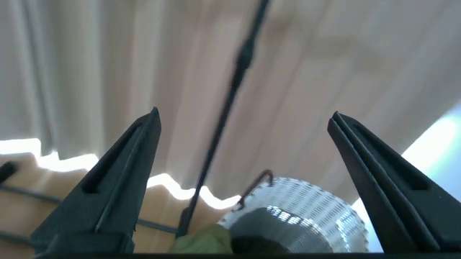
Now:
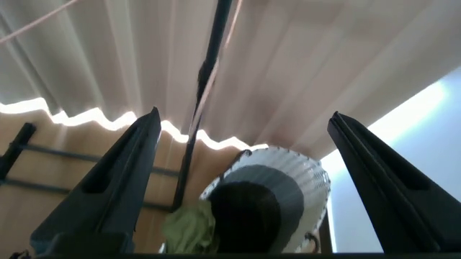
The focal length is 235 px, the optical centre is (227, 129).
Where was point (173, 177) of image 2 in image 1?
[169, 233]
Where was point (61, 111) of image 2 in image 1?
[53, 152]
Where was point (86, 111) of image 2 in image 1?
[80, 156]
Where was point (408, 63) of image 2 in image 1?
[412, 98]
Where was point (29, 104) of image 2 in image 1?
[21, 143]
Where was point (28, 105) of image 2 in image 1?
[19, 144]
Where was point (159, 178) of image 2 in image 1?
[153, 232]
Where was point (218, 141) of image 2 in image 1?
[222, 199]
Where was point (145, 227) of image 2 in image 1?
out of view
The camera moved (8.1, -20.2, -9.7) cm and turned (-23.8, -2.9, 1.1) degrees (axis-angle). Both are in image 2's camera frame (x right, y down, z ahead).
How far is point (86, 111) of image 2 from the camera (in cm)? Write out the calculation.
Same point in image 1: (80, 156)
Lens distortion: small
Without the rotation = (80, 156) rotated by (23.8, 2.9, -1.1) degrees = (91, 60)
Shift in y = 60 - 111 = -51 px
Pixels from centre = 60 - 129 = -69 px
Depth = (focal length × move down - pixels from centre × move ahead) / shift = (235 × (-20.2) - (-69) × (-9.7)) / (-51) = (-4747 - 669.3) / (-51) = -5416.3 / (-51) = 106.2 cm
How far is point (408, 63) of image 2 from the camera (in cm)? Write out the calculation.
Same point in image 1: (412, 98)
Lens distortion: small
Without the rotation = (412, 98) rotated by (23.8, 2.9, -1.1) degrees = (464, -23)
Shift in y = -23 - 63 = -86 px
Pixels from centre = -23 - 129 = -152 px
Depth = (focal length × move down - pixels from centre × move ahead) / shift = (235 × (-20.2) - (-152) × (-9.7)) / (-86) = (-4747 - 1474.4) / (-86) = -6221.4 / (-86) = 72.3 cm
